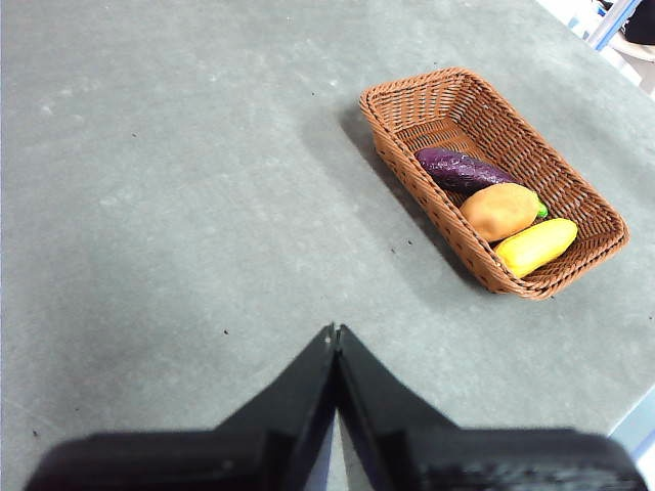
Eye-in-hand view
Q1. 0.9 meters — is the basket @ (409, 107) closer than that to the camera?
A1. yes

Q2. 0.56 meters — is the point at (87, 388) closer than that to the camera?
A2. yes

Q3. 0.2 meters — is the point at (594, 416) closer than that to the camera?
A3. no

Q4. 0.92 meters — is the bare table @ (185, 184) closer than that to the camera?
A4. yes

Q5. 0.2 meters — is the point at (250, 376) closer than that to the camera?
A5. no

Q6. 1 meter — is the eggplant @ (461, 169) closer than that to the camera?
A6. yes

